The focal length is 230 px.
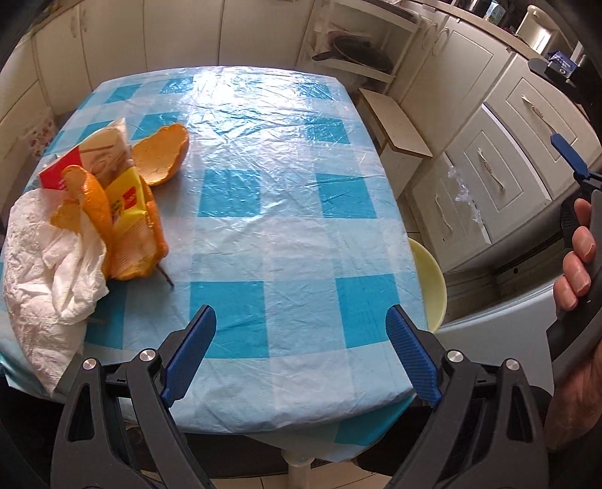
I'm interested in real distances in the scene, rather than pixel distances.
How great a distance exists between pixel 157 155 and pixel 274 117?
153mm

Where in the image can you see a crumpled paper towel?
(49,278)

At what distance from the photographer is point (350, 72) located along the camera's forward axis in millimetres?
754

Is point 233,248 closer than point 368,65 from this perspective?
Yes

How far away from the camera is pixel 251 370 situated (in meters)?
0.137

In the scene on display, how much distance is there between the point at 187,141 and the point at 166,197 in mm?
55

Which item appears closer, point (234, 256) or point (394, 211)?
point (234, 256)

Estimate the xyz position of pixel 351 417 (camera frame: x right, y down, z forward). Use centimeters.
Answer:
(4.3, 14.3, 14.9)

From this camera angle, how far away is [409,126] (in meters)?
0.687

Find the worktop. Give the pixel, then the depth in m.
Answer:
(286, 210), 0.204 m

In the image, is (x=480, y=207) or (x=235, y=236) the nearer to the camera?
(x=235, y=236)

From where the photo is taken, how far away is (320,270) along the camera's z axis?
183 mm

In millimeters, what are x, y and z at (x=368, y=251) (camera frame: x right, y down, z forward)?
(61, 6, 200)

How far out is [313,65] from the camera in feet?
2.346

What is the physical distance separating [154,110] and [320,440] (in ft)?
1.408

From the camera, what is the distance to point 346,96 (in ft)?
1.094

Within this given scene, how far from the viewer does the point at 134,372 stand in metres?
0.055

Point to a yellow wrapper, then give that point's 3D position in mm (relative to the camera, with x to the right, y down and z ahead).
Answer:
(128, 225), at (-121, -13, 131)

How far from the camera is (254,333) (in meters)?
0.151

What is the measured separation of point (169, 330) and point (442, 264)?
2.480ft
